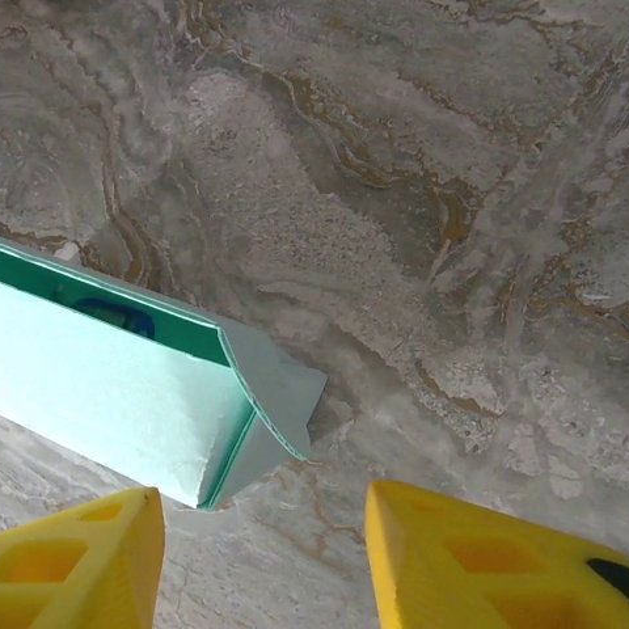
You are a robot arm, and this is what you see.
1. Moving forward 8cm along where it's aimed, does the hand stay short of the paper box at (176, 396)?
no
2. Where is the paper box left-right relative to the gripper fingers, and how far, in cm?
Something like 2.3cm to the left.
